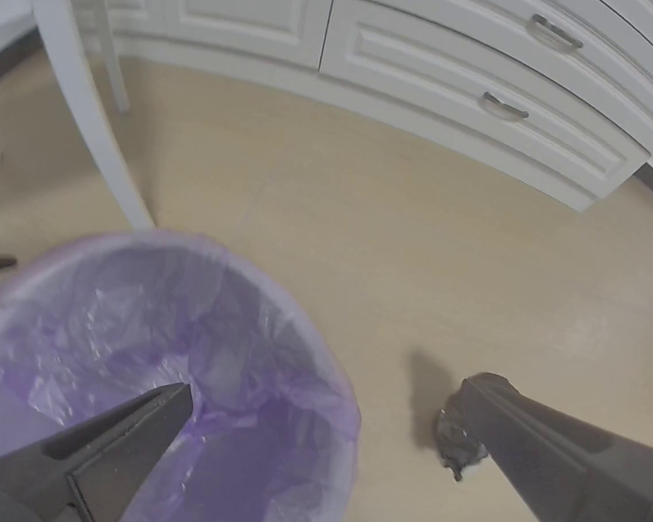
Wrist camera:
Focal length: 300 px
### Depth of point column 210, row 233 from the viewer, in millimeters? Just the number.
443

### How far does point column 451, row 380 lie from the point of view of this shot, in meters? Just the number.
0.410

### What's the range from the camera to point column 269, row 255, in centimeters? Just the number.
44.7

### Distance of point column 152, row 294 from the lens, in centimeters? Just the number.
18.2

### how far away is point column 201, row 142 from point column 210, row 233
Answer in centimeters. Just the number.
21.5

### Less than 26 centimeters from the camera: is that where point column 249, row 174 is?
No.

